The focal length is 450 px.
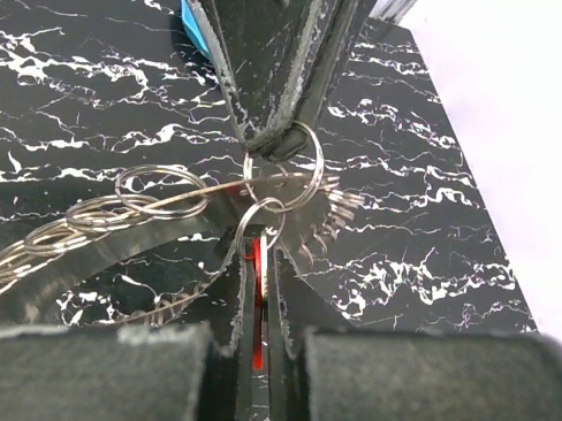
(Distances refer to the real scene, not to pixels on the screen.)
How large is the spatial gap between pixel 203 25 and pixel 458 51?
2.593ft

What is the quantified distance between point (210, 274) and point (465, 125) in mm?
552

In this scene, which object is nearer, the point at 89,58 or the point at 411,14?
the point at 89,58

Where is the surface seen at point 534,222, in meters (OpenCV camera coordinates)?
(0.377, 0.018, 0.680)

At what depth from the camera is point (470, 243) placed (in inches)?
26.87

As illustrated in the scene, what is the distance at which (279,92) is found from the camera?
0.11 meters

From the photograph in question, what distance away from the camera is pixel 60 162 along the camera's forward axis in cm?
42.9

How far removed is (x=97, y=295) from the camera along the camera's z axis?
1.296 feet

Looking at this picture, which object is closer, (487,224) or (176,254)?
(176,254)

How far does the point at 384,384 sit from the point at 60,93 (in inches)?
20.01

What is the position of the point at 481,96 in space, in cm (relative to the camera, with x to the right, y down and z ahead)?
(33.7, -19.2, 75.6)

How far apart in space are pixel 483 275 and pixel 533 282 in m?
0.09

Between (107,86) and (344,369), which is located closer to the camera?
(344,369)

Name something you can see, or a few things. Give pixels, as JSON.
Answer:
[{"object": "keyring", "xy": [319, 167]}, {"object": "keys", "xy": [113, 238]}]

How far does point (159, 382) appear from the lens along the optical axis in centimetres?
3.2

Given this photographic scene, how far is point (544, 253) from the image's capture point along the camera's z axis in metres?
0.67

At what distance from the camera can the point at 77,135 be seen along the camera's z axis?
449mm

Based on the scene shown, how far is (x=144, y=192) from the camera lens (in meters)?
0.46
